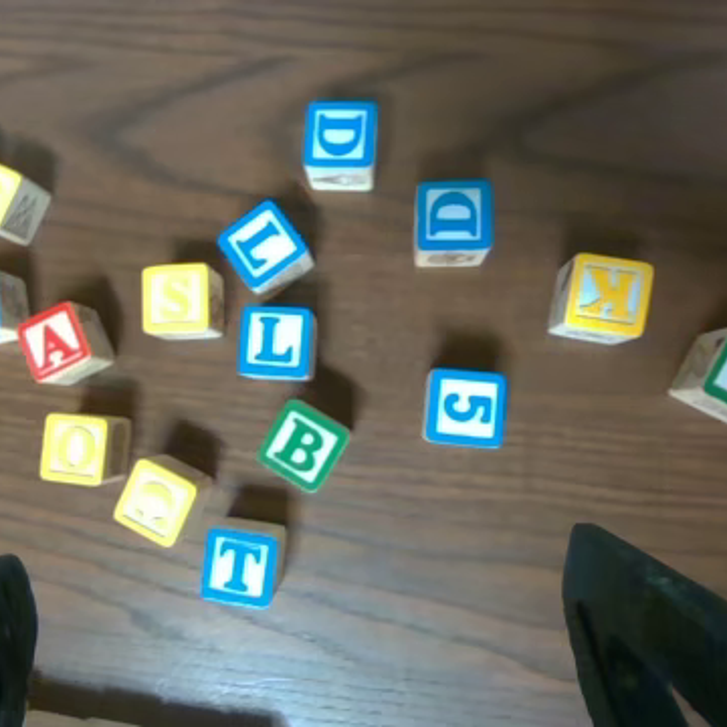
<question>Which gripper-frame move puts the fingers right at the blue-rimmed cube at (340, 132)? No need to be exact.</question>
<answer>3cm right, 4cm up, 23cm forward</answer>
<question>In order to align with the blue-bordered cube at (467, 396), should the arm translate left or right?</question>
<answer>right</answer>
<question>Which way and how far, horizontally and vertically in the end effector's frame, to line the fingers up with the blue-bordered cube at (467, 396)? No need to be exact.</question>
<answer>8cm right, 5cm down</answer>
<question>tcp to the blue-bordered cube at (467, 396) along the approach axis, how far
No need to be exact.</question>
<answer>approximately 17cm</answer>
